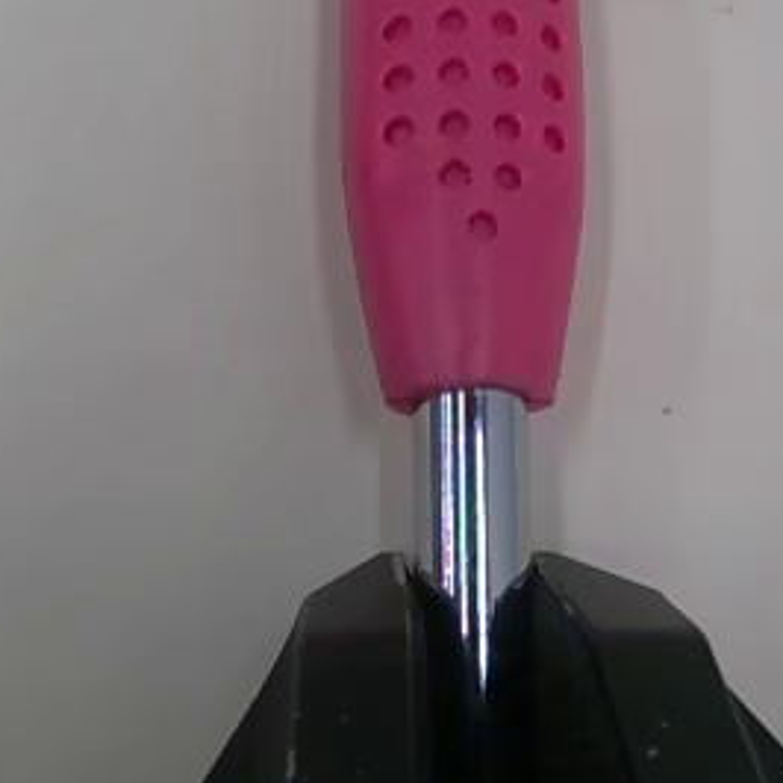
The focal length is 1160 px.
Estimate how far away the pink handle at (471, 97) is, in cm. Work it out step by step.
Physical span ~ 2.1 cm
Edges: (345, 97), (578, 97)
Span in the image = 578 - 345 = 233 px
Depth = focal length * physical span / span in the image = 1160 * 2.1 / 233 = 10.5 cm
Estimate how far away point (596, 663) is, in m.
0.07
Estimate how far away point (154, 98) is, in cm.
11.0
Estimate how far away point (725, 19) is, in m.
0.12
